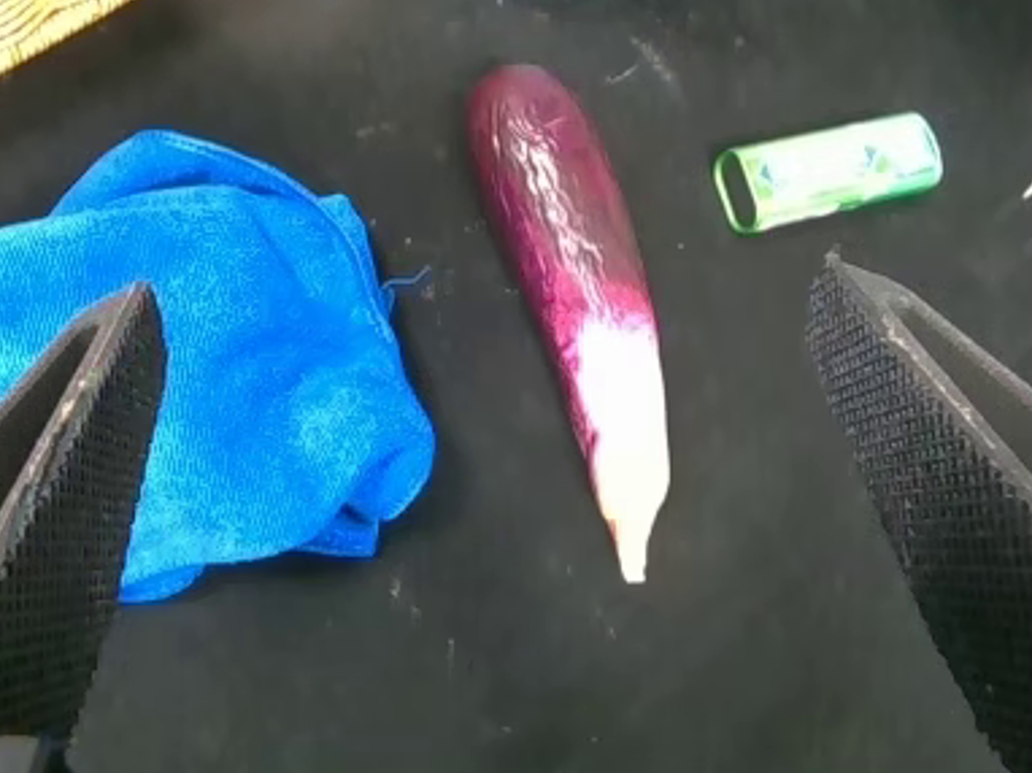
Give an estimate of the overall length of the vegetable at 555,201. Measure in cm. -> 15.0 cm
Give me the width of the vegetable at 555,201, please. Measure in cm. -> 3.6 cm
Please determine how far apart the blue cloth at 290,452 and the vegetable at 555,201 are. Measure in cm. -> 11.6 cm
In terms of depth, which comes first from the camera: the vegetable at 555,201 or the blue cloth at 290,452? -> the blue cloth
